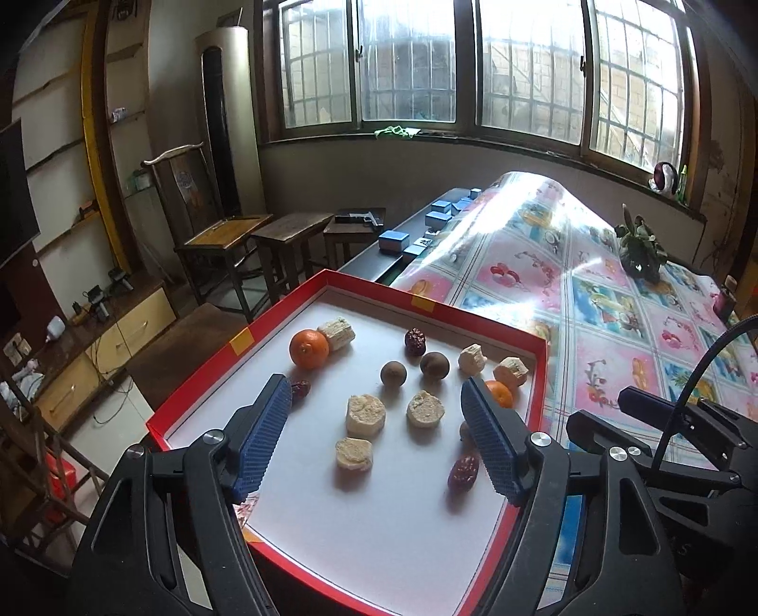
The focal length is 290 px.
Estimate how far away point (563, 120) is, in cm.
103.7
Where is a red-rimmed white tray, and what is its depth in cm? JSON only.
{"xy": [383, 539], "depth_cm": 14.1}
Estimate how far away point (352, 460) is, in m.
0.172
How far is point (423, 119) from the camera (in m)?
1.390
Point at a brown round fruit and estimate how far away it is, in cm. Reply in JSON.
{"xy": [435, 366], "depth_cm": 23.4}
